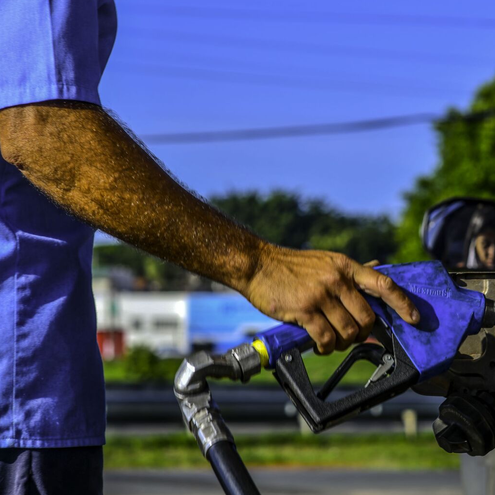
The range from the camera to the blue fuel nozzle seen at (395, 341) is 5 ft.
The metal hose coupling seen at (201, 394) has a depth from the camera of 5 ft.
